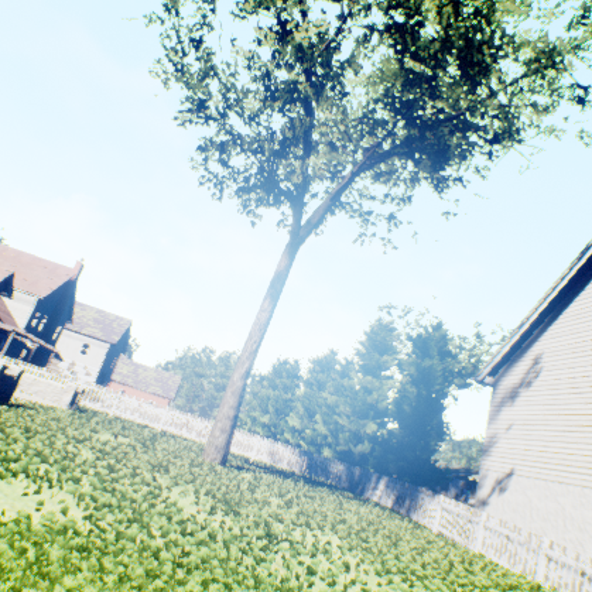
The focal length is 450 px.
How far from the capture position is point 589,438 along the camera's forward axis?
1317 centimetres

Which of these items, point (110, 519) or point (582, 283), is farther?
point (582, 283)

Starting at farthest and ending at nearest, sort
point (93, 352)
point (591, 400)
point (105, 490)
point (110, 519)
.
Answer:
point (93, 352) → point (591, 400) → point (105, 490) → point (110, 519)

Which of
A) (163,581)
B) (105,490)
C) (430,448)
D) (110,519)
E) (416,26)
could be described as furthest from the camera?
(430,448)

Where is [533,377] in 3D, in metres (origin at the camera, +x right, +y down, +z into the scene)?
(8.20, 2.87, 16.13)

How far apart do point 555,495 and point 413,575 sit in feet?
29.1

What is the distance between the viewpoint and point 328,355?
47992 mm

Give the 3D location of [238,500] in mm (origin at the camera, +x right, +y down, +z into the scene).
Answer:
(-1107, 3836, 8380)

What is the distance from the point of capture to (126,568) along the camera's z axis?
4185mm

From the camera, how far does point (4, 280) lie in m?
30.2

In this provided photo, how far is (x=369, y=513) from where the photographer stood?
14031mm

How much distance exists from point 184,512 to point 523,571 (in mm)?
9779

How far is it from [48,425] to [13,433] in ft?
5.77

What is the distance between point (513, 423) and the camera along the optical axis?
640 inches

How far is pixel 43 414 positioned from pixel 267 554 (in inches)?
356

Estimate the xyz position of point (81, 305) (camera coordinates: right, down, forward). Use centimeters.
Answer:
(-2938, 141, 6014)

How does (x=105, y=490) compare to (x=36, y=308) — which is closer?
(x=105, y=490)

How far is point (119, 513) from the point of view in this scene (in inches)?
221

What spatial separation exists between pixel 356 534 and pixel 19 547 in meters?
6.63

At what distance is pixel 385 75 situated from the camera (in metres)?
19.1

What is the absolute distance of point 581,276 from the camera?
15.6m

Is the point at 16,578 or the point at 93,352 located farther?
the point at 93,352

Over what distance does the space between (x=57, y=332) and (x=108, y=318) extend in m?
14.6
